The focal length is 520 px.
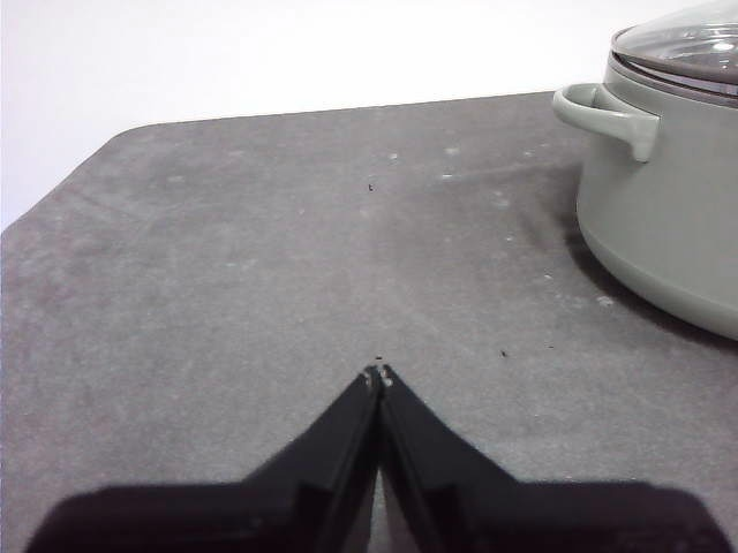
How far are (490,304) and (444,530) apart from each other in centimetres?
29.1

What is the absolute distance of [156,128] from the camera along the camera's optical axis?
0.73 metres

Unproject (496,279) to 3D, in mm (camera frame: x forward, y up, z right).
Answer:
(370, -2, 84)

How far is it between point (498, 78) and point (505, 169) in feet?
0.93

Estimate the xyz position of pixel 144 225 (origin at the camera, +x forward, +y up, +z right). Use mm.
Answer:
(481, 47, -213)

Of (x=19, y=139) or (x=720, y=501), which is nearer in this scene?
(x=720, y=501)

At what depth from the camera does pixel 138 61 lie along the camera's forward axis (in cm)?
69.3

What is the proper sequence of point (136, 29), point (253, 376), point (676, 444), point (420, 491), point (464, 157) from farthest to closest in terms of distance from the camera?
1. point (136, 29)
2. point (464, 157)
3. point (253, 376)
4. point (676, 444)
5. point (420, 491)

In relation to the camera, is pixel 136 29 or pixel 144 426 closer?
pixel 144 426

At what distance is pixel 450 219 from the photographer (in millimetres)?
448

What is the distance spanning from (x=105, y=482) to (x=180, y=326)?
0.382 ft

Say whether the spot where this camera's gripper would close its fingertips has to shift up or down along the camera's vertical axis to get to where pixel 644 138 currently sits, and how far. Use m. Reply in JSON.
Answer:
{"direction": "up", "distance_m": 0.099}

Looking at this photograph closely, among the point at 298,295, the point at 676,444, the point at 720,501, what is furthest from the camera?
the point at 298,295

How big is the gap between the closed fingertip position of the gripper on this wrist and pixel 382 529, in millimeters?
121

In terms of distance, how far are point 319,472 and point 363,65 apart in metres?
0.71

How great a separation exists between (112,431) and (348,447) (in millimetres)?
240

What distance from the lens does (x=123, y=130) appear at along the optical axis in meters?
0.74

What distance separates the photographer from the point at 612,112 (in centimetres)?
27.5

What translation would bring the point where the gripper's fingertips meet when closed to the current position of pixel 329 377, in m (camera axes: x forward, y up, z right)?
(0.167, -0.031, -0.028)

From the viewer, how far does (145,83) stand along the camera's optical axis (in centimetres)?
70.7

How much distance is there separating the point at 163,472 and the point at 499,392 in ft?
0.57

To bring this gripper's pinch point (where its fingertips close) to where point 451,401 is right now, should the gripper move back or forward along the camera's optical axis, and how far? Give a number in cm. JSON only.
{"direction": "forward", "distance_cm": 14.6}

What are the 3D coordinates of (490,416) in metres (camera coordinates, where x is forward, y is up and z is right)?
(0.268, -0.072, 0.058)

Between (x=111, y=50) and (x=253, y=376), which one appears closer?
(x=253, y=376)

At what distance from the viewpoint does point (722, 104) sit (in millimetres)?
238

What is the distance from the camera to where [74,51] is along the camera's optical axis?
2.224 feet

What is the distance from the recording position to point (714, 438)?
0.25 meters
